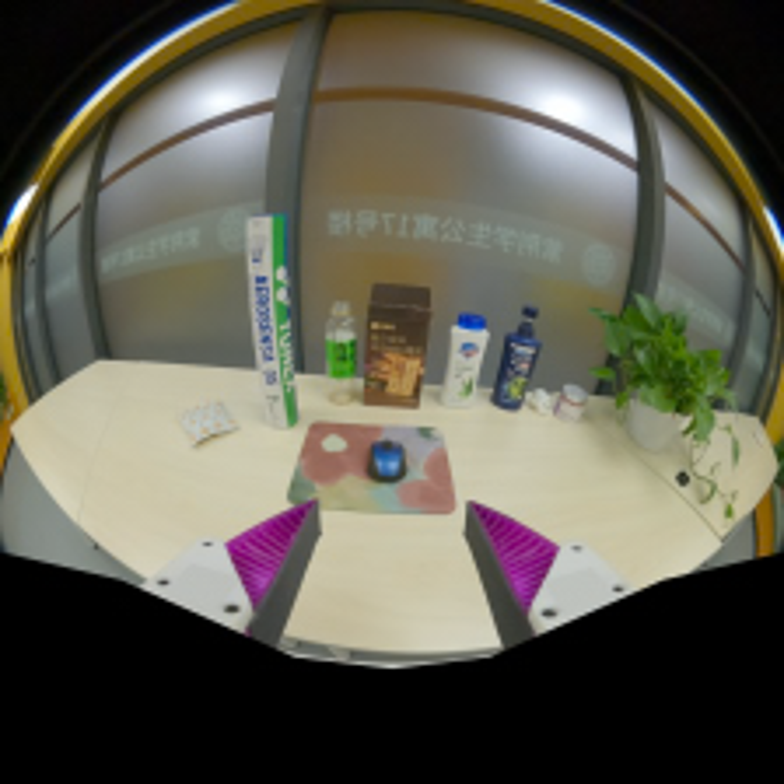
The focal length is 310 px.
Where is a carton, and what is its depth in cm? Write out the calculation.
Location: (397, 316)
Endpoints: (369, 343), (425, 348)
Size in the image = sqrt((425 - 369)^2 + (348 - 343)^2) = 56 px
Real size ≈ 10.6 cm
Distance = focal length * real size / size in the image = 310 * 10.6 / 56 = 58.7 cm
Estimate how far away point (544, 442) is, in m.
0.57
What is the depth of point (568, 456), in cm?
53.4
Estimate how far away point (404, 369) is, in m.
0.60
